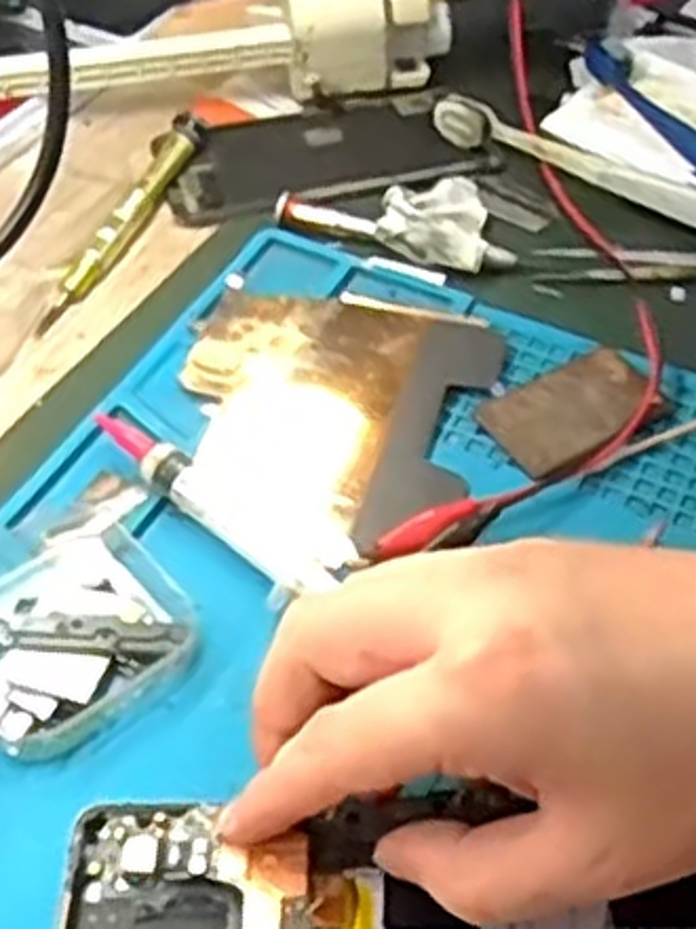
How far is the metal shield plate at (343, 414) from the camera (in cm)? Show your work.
Endpoints: (178, 375), (501, 375)
True size ≈ 10.6 cm
Size in pixels = 501 − 178 = 323 px
Focal length ≈ 1280 px
Distance from the camera = focal length × true size ÷ size in pixels = 1280 × 10.6 ÷ 323 = 42.0 cm
